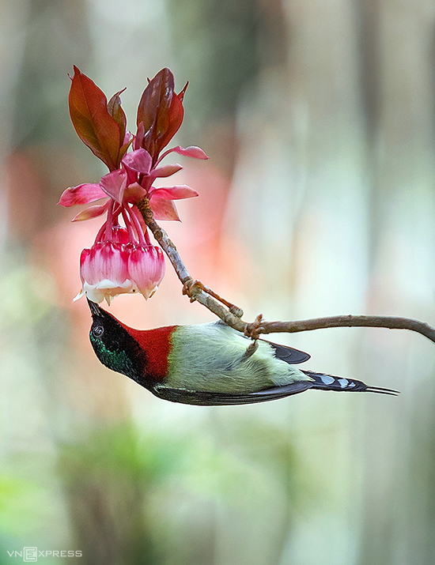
please estimate depth for the young reddish leaf at (x=94, y=119)
Use a full sentence. The distance between the lens and the young reddish leaf at (x=94, y=119) is 216 mm.
Can you estimate how far the bird at (x=209, y=363) is from the young reddish leaf at (x=94, y=119)? Use a full sentence. The real-world distance between the young reddish leaf at (x=94, y=119) and the bird at (x=209, y=363) is approximately 97 mm.
Which one is farther, camera-wise: the hanging blossom at (x=127, y=183) or the bird at (x=209, y=363)? Use a full sentence. For the hanging blossom at (x=127, y=183) versus the bird at (x=209, y=363), the deeper object is the bird.
Where along the depth axis is the spot at (x=196, y=42), counting from the camera? Use a full sentence. Relative to the camera, the spot at (x=196, y=42) sits at a depth of 351 mm.
I'm wondering how far the spot at (x=196, y=42) is from the hanging blossom at (x=127, y=183). Use a full sentence. Going straight from the hanging blossom at (x=127, y=183) to the spot at (x=196, y=42) covers 159 mm.
I'd like to know the distance between the spot at (x=59, y=451) and the spot at (x=311, y=474). Use a full sentence. The distance from the spot at (x=59, y=451) to the spot at (x=311, y=474) is 122 mm.
